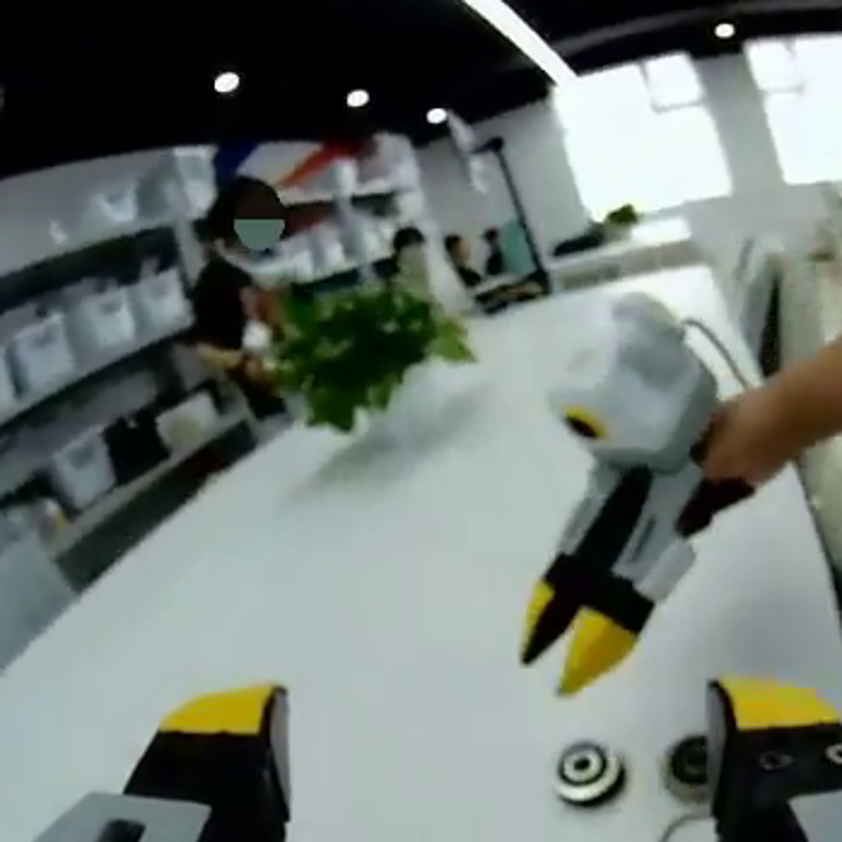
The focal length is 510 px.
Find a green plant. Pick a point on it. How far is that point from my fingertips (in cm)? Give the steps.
Where the fingertips would meet: at (499, 691), depth ≈ 11.6 cm
Green plant: at (348, 351), depth ≈ 80.5 cm
Ahead = object depth − fingertip depth = 80.5 − 11.6 = 68.9 cm
Right of the fingertips ≈ -22.6 cm
Down from the fingertips ≈ -22.2 cm
Straight-line distance = √(ahead² + right² + down²) = √(68.9² + (-22.6)² + (-22.2)²) = 75.8 cm
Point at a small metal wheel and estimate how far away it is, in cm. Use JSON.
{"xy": [589, 768], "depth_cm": 25.0}
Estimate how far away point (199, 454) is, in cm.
256.6
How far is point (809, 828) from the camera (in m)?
0.047
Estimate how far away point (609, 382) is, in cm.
23.3
